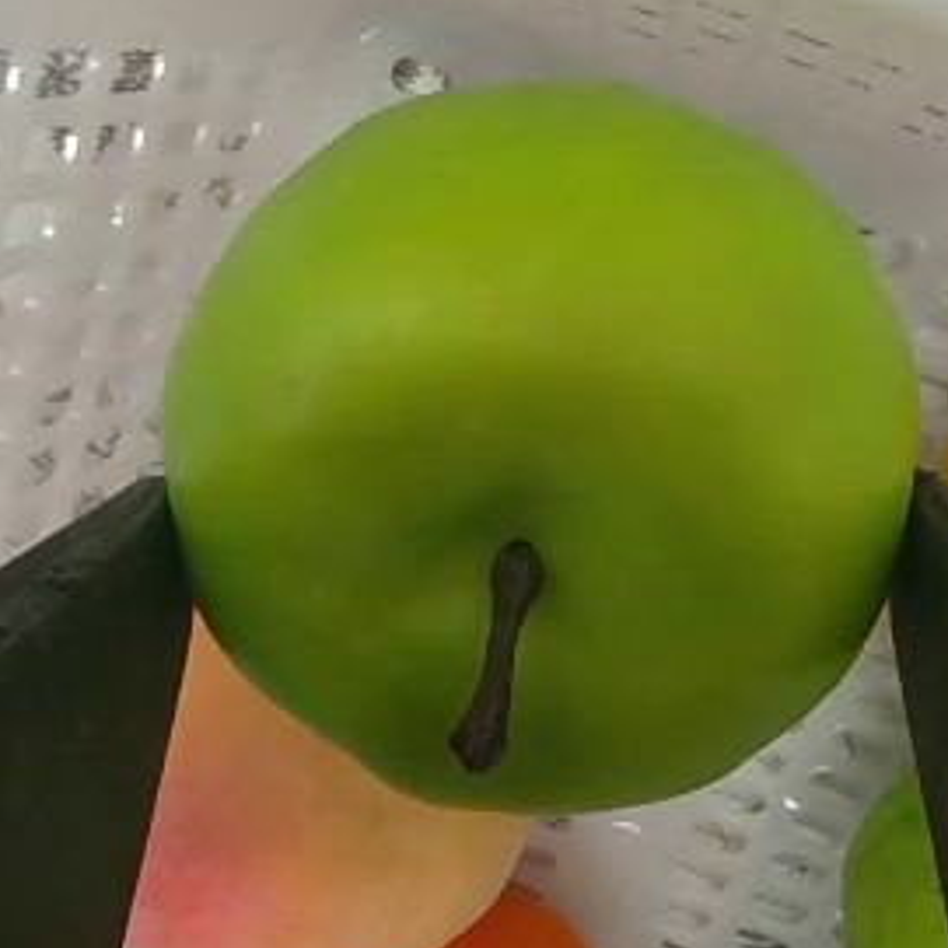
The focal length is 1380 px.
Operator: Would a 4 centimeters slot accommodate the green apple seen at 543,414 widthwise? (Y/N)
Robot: N.
